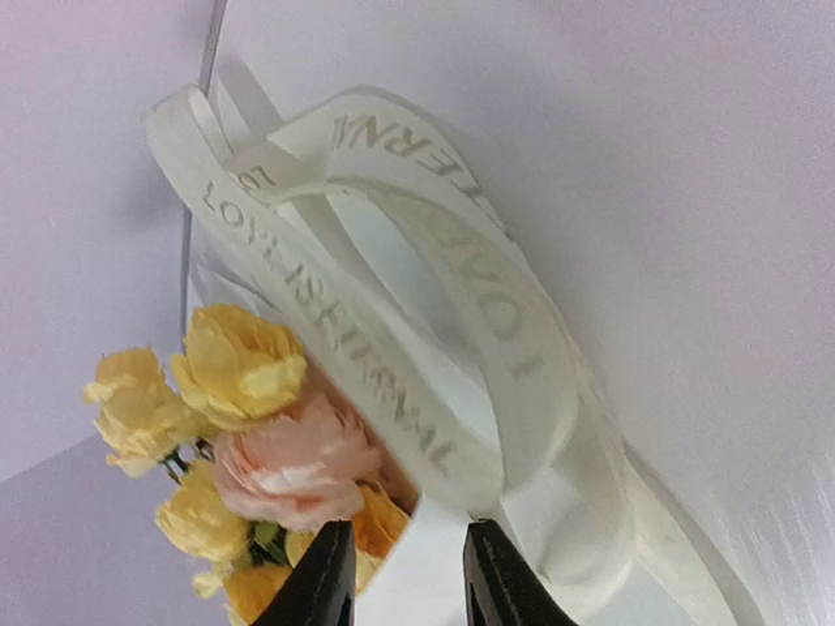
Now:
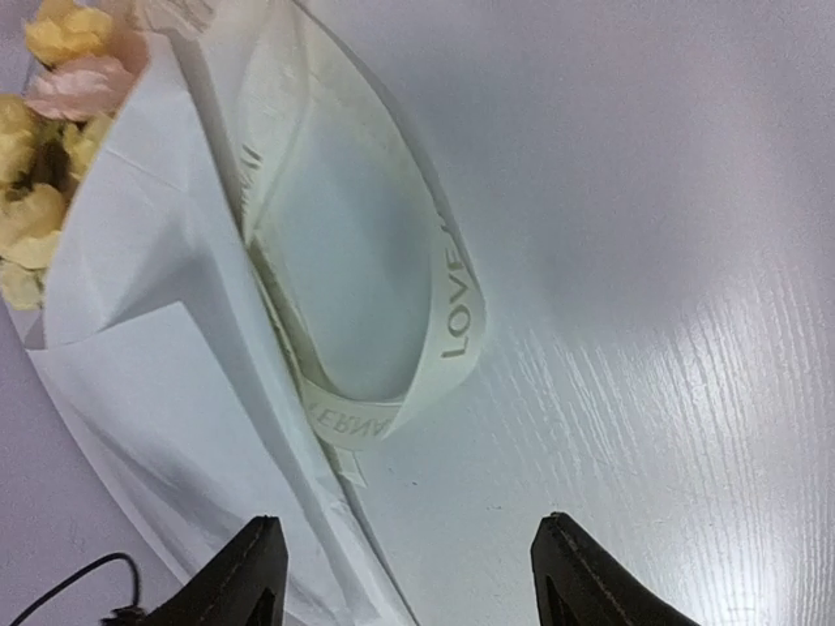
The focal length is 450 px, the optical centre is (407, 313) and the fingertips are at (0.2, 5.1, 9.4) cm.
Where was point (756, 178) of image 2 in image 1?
out of view
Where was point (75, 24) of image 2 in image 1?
[255, 384]
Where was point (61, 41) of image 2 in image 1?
[243, 411]
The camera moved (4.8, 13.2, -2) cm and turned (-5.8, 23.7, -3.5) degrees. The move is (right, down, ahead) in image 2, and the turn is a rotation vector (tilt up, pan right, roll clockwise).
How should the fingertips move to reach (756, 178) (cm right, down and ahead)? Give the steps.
In image 1: out of view, so can't triangulate
Depth by eye: about 8.9 cm
Right of the camera: about 9.0 cm
Down from the camera: about -3.5 cm
From the fingertips = (right, down, depth) - fingertips = (9.0, -3.5, 8.9) - (0.2, 5.1, 9.4) = (8.8, -8.6, -0.5) cm
If I closed now, would that point be between the fingertips? no
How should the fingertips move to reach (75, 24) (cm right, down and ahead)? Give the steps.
In image 1: (255, 384)
Lens distortion: too large to triangulate
Depth by eye: about 13.5 cm
Right of the camera: about -15.1 cm
Down from the camera: about -13.2 cm
From the fingertips = (right, down, depth) - fingertips = (-15.1, -13.2, 13.5) - (0.2, 5.1, 9.4) = (-15.3, -18.3, 4.1) cm
If I closed now, would that point be between the fingertips? no
